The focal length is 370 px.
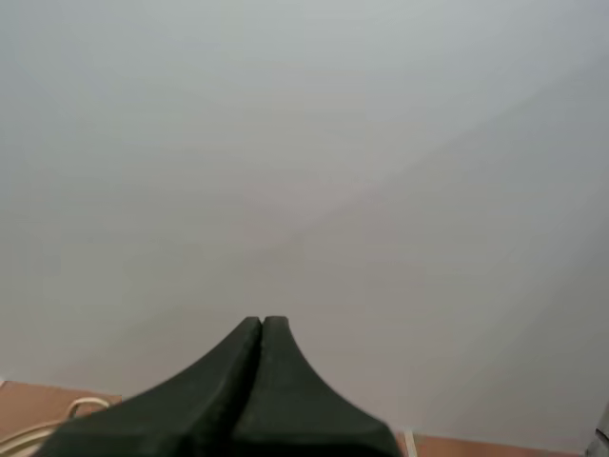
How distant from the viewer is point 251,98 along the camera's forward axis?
40.0 cm

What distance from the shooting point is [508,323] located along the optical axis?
1.550 feet

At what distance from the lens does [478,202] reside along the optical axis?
423 mm

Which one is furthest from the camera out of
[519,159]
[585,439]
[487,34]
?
[585,439]

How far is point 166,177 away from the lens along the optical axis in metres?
0.43

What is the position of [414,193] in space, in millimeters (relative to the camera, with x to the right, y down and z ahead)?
(124, -44, 425)

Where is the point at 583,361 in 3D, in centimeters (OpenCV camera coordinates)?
(36.8, 17.2, 48.5)

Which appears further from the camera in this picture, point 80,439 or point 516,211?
point 516,211

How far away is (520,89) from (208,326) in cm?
46.8

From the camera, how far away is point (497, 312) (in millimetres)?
469

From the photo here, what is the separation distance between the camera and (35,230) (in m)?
0.47

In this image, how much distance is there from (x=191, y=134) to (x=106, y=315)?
0.935 feet

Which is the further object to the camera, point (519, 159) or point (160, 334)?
point (160, 334)

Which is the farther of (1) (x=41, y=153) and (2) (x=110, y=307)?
(2) (x=110, y=307)

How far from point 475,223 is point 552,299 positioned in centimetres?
14.8

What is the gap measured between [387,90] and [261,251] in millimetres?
236

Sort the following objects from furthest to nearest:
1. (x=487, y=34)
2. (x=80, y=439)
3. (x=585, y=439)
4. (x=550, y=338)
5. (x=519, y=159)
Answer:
1. (x=585, y=439)
2. (x=550, y=338)
3. (x=519, y=159)
4. (x=487, y=34)
5. (x=80, y=439)

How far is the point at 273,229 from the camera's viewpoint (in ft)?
1.48

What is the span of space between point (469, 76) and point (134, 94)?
0.36 meters

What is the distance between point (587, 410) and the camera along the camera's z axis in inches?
20.07

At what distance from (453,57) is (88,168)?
42.9 cm

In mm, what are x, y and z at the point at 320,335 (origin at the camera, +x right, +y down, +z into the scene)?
(18, 139, 495)

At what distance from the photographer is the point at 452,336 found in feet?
1.59
